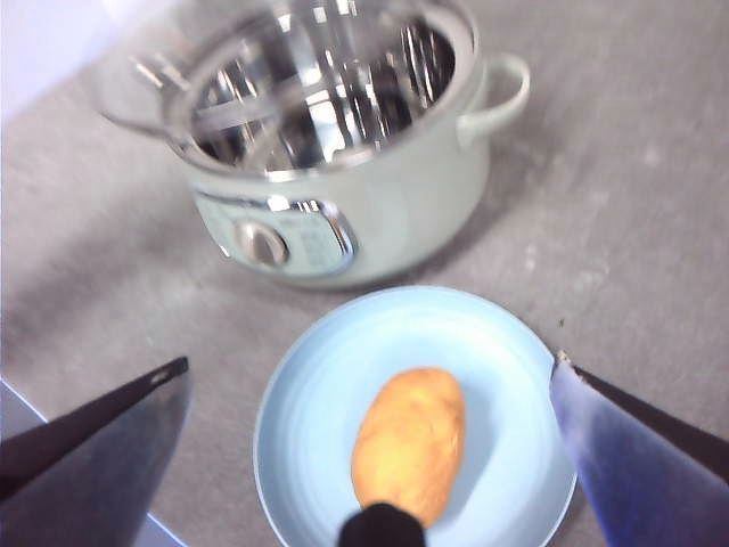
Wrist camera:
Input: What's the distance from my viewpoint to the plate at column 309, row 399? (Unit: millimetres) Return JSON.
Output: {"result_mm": 358}
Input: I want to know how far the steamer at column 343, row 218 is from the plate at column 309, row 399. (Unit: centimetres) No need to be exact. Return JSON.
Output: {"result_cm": 13}
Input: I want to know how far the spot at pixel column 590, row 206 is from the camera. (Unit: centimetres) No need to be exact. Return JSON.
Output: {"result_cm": 43}
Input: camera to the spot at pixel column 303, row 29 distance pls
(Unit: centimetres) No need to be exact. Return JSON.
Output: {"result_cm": 45}
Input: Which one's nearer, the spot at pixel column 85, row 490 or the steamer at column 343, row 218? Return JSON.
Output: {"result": "spot at pixel column 85, row 490"}
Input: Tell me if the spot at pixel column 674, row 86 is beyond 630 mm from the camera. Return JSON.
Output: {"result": false}
